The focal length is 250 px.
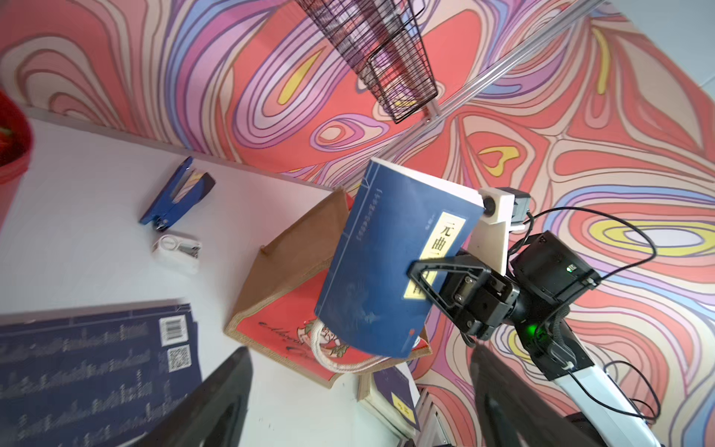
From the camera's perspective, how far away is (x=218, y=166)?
0.57 meters

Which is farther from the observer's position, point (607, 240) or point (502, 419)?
point (607, 240)

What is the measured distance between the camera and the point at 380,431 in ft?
1.88

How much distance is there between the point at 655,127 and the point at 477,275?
71.9 cm

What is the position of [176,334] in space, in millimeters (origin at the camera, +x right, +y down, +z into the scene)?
(-244, 144, 335)

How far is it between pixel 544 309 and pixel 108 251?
0.57 meters

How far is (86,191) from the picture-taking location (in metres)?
0.35

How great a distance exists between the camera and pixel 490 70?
76.6 centimetres

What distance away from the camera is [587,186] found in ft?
2.14

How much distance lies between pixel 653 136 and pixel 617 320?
426mm

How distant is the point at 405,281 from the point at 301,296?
18.0 cm

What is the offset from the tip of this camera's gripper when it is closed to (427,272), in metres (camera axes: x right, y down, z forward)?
(0.072, 0.001, 0.166)

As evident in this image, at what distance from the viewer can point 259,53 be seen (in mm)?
444

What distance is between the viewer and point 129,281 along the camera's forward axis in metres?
0.34

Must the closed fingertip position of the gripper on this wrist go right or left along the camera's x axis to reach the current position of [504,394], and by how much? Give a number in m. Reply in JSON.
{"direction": "right", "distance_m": 0.042}

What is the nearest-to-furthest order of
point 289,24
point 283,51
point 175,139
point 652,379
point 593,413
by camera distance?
point 593,413 < point 289,24 < point 283,51 < point 175,139 < point 652,379

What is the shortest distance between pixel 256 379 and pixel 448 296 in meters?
0.34

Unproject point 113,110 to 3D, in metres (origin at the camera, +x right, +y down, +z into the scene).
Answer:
(-0.400, -0.166, 0.406)

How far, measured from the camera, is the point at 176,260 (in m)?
0.38

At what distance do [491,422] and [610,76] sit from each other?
0.92 metres

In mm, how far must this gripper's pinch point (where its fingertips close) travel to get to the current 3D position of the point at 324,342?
340

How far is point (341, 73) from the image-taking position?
1.831 feet

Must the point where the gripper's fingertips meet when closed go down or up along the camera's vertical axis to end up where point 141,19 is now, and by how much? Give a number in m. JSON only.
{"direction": "up", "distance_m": 0.302}

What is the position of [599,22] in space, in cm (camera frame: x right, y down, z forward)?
(63.6, -48.9, 65.9)

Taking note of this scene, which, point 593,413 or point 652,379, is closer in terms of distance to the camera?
point 593,413

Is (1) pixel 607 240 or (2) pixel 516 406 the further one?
(1) pixel 607 240

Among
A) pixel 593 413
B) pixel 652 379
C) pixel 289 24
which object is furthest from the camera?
pixel 652 379
